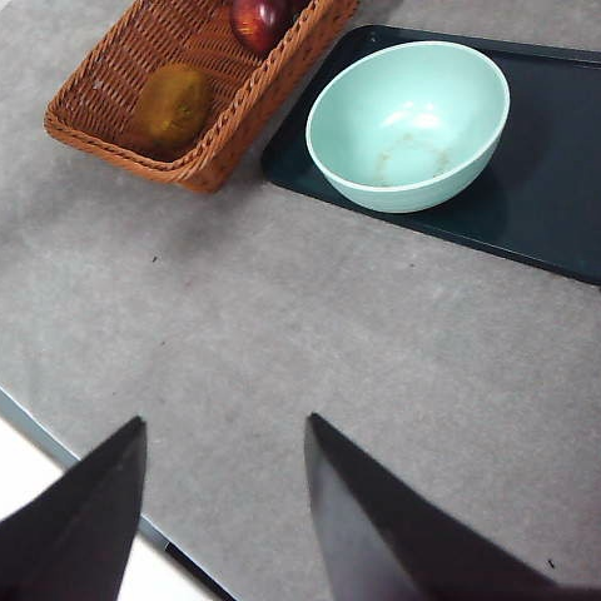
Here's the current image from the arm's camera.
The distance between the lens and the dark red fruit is 44.3 centimeters.
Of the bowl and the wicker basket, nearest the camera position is the bowl.
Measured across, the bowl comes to 11.8 centimeters.
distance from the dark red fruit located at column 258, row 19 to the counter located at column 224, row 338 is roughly 25.3 centimeters
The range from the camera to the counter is 39.1 centimeters.
